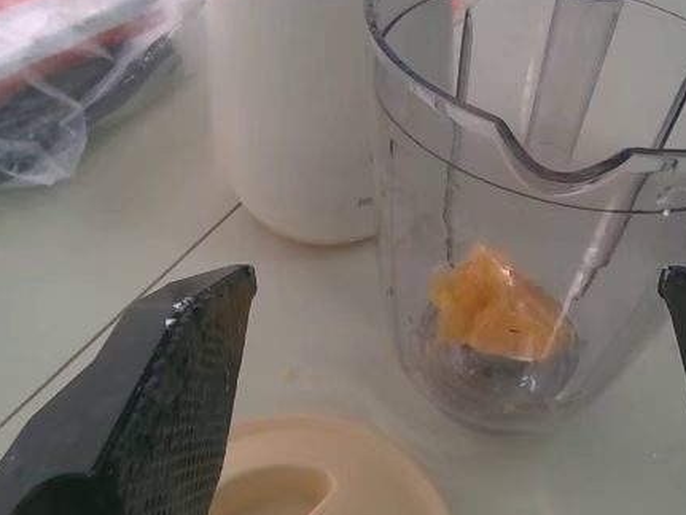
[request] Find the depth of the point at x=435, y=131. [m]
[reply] 0.148 m
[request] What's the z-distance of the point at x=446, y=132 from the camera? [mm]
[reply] 145 mm
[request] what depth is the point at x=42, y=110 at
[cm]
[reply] 35.6 cm
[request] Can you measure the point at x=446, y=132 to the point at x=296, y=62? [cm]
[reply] 14.6 cm
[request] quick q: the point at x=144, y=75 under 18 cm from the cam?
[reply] no
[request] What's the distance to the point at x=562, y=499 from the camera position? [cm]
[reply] 25.5 cm
